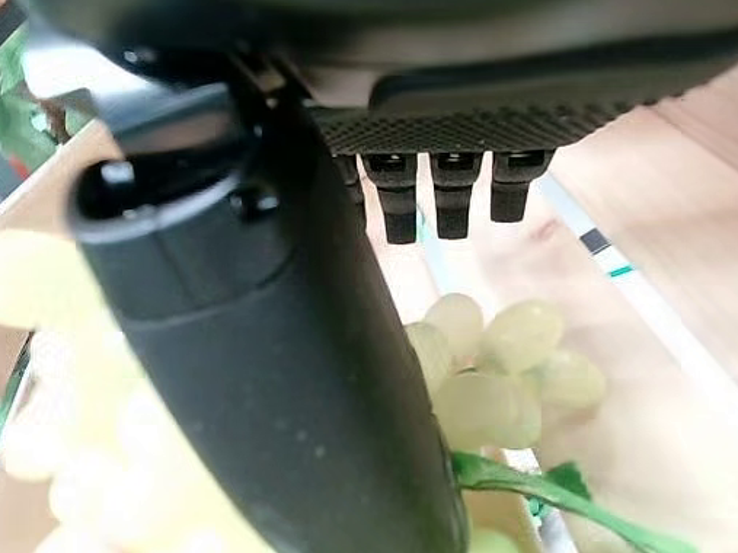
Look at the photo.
8.1 in: is pixel (684,441) farther than that from the camera? Answer yes or no. Answer: No
Pixel (108,153) further away than pixel (363,402)? Answer yes or no. Answer: Yes
Find the distance between pixel (485,133) and the camera. Answer in inches. No need to be exact. Use a full sentence. Answer: Pixel (485,133) sits 3 in from the camera.
Figure out whether pixel (345,505) or pixel (203,96) is nearer the camera. Use a full sentence. Answer: Measured from the camera, the closer of pixel (203,96) and pixel (345,505) is pixel (203,96).
Can you tell if pixel (201,399) is more than 3.5 in away from the camera? Answer yes or no. Answer: No
Taking depth into account, what's the distance between pixel (108,153) and pixel (201,399), in inches? No need to be exact. Use a full sentence. Answer: Measured in 3D, the distance from pixel (108,153) to pixel (201,399) is 9 in.
